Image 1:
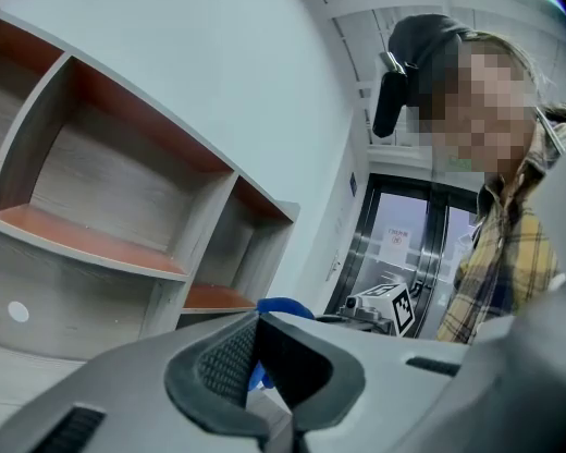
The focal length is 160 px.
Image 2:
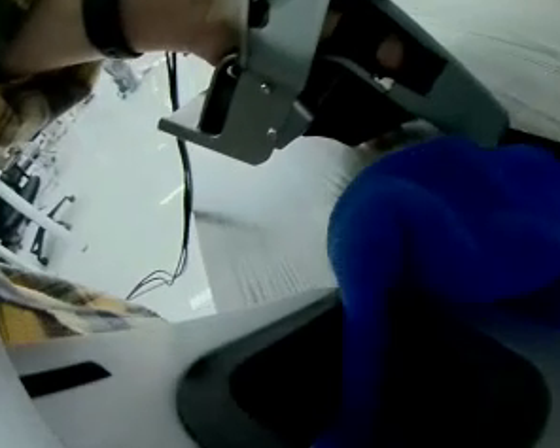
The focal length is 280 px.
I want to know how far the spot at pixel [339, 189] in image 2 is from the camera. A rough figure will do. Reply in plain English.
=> The distance between the lens and the spot at pixel [339, 189] in image 2 is 19 centimeters.
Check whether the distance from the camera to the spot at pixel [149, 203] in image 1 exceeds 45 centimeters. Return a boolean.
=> false
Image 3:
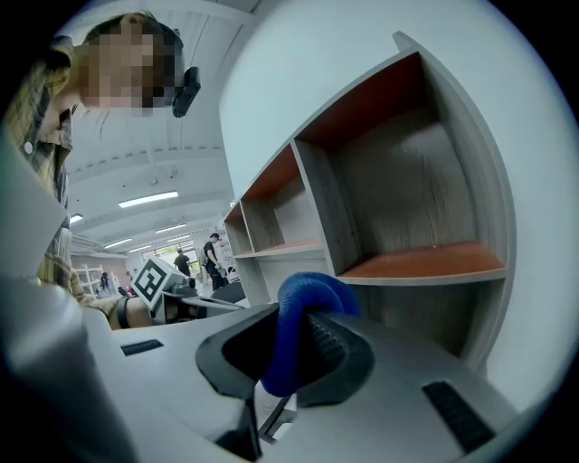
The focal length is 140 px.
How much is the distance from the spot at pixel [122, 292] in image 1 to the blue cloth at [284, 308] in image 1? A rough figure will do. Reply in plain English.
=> The direct distance between the spot at pixel [122, 292] in image 1 and the blue cloth at [284, 308] in image 1 works out to 35 centimeters.
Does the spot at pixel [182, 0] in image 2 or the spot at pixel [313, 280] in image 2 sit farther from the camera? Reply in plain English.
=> Comparing the spot at pixel [182, 0] in image 2 with the spot at pixel [313, 280] in image 2, the object at greater depth is the spot at pixel [313, 280] in image 2.
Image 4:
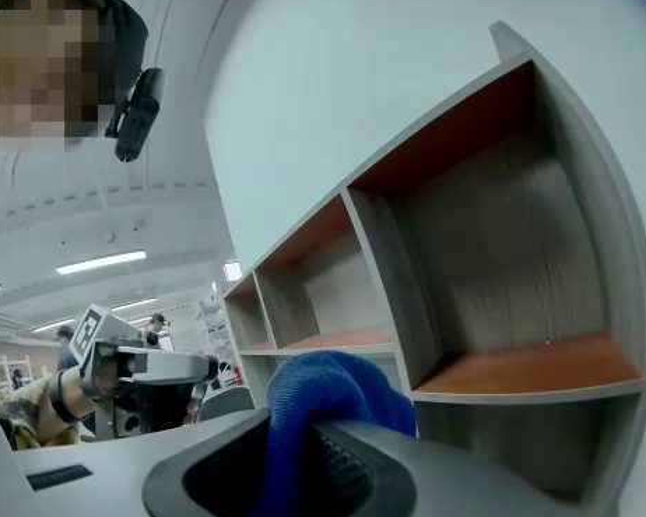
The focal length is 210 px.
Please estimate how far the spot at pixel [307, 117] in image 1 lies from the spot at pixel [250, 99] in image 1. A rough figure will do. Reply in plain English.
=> A straight line from the spot at pixel [307, 117] in image 1 to the spot at pixel [250, 99] in image 1 would be 34 centimeters long.
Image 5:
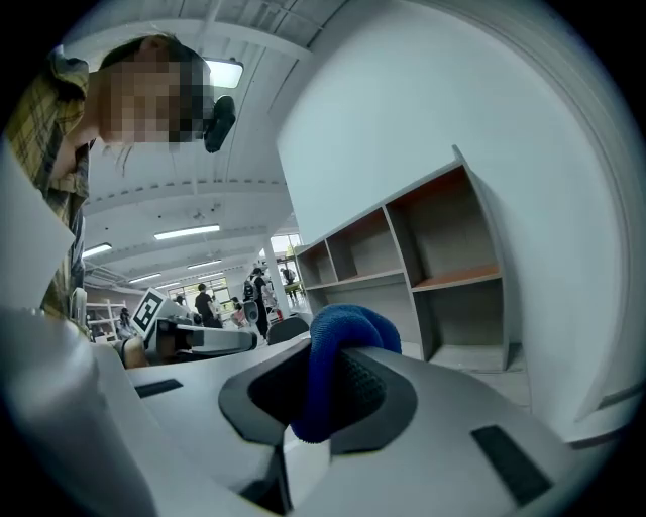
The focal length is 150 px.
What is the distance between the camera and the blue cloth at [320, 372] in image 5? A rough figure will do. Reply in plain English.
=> The blue cloth at [320, 372] in image 5 is at a depth of 9 centimeters.
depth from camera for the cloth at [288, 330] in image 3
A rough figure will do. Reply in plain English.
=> From where the picture was taken, the cloth at [288, 330] in image 3 is about 9 centimeters away.
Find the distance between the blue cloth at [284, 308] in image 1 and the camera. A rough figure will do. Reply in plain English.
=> Relative to the camera, the blue cloth at [284, 308] in image 1 sits at a depth of 21 centimeters.
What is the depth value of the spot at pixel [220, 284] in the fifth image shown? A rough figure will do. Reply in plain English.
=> Along the camera's viewing axis, the spot at pixel [220, 284] in the fifth image shown is 423 centimeters out.
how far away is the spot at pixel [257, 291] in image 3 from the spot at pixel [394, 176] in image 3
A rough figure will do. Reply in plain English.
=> The distance of the spot at pixel [394, 176] in image 3 from the spot at pixel [257, 291] in image 3 is about 81 centimeters.
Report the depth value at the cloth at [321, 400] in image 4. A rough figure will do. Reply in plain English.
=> The range from the camera to the cloth at [321, 400] in image 4 is 9 centimeters.
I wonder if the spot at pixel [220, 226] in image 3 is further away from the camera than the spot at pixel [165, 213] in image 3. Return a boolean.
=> true
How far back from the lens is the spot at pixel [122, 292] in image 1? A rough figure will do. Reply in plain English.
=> Seen from the camera, the spot at pixel [122, 292] in image 1 lies at a depth of 24 centimeters.
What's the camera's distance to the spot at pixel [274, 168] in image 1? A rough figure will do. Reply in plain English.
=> The spot at pixel [274, 168] in image 1 has a depth from the camera of 57 centimeters.
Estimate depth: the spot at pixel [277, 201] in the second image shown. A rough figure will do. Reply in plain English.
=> In camera coordinates, the spot at pixel [277, 201] in the second image shown has a depth of 22 centimeters.
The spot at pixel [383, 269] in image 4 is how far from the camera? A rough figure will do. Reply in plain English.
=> The spot at pixel [383, 269] in image 4 lies at roughly 26 centimeters from the camera.
